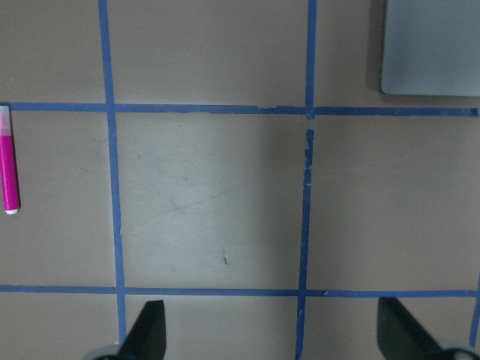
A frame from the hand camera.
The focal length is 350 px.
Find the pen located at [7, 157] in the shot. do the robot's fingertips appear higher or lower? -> The robot's fingertips are lower in the shot.
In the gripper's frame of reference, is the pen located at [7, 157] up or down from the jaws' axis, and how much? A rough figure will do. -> You'd move 0.06 meters up.
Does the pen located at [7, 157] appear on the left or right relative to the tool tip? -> Left.
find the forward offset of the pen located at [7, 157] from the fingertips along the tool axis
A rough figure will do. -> 0.27 meters in the pointing direction.
